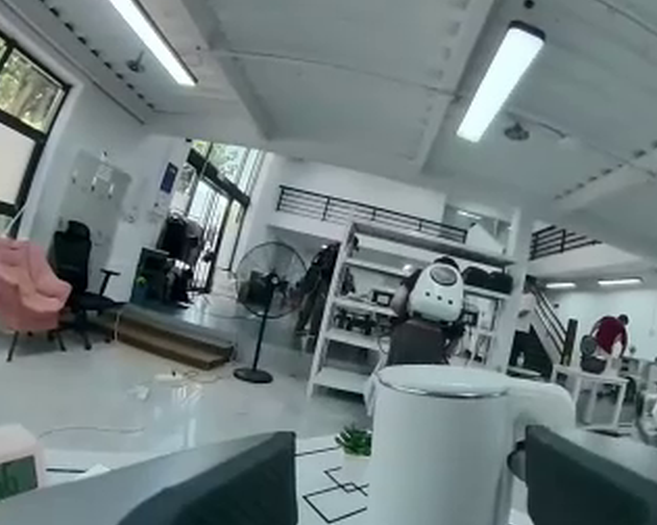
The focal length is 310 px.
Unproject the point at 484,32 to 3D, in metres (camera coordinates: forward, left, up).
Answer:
(1.588, -0.888, 1.495)

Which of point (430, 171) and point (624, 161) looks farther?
point (430, 171)

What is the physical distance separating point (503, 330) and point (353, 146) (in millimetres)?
2825

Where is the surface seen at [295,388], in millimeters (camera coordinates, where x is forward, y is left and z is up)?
(3102, 373, -1264)

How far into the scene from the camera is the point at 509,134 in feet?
6.474

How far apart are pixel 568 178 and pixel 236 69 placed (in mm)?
3538

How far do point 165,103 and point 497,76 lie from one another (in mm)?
3978

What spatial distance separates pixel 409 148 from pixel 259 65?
70.31 inches

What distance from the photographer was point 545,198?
3.315m

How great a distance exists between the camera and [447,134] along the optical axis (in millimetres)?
2889

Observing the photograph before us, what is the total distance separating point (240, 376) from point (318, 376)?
0.770 meters

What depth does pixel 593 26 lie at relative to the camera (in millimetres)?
1137

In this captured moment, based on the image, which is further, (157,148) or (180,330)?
(157,148)

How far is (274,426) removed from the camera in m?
2.187

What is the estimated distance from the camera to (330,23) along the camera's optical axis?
200.3 cm

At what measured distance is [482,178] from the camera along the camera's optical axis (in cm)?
349.6

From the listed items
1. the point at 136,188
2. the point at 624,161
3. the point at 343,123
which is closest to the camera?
the point at 624,161

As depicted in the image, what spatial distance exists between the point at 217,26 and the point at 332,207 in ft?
10.965

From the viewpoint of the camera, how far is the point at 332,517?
359 mm

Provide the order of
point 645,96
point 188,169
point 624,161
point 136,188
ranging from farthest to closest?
point 188,169
point 136,188
point 624,161
point 645,96

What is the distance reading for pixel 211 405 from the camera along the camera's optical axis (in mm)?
2300

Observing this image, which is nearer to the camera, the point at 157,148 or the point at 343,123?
the point at 343,123

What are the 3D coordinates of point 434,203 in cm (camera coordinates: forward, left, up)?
(516.9, -179.1, 105.7)
